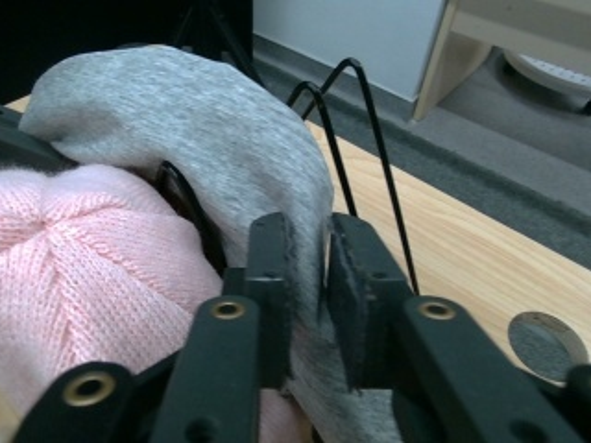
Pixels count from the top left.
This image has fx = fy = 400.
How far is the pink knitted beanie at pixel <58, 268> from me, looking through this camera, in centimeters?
7.8 centimeters
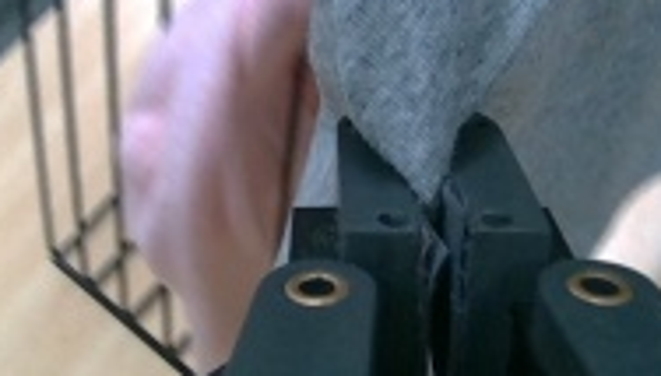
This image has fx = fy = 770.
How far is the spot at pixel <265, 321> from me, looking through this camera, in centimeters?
6.8 centimeters
